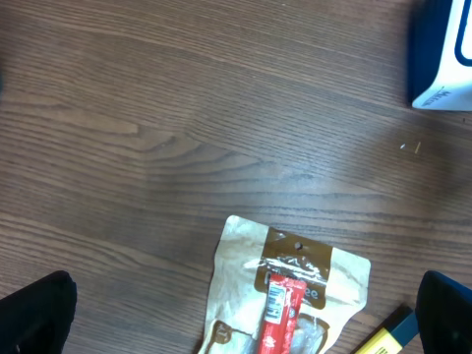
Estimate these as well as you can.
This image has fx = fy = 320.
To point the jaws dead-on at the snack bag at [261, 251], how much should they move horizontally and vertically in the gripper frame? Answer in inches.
right by 0.8 and down by 5.2
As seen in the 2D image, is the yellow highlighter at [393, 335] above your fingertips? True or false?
False
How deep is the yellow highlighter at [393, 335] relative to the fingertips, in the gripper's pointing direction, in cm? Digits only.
14.2
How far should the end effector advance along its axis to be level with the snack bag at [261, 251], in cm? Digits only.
18.3
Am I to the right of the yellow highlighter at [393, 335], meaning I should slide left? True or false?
False
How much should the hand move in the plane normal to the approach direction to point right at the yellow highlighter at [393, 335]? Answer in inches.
right by 5.9 and down by 8.1
